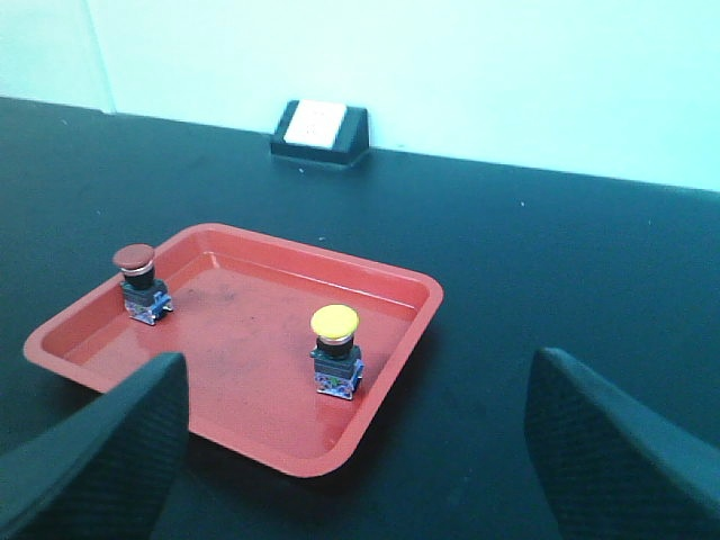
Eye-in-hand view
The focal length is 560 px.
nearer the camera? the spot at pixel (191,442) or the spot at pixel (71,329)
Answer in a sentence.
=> Measured from the camera, the closer of the spot at pixel (191,442) and the spot at pixel (71,329) is the spot at pixel (191,442).
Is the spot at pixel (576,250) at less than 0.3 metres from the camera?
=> Nope
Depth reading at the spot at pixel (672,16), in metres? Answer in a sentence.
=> In this image, the depth of the spot at pixel (672,16) is roughly 0.700 metres.
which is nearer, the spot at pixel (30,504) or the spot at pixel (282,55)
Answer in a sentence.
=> When the spot at pixel (30,504) and the spot at pixel (282,55) are compared by distance to the camera, the closer is the spot at pixel (30,504).
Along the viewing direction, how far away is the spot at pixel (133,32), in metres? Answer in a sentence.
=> Relative to the camera, the spot at pixel (133,32) sits at a depth of 1.042 metres.
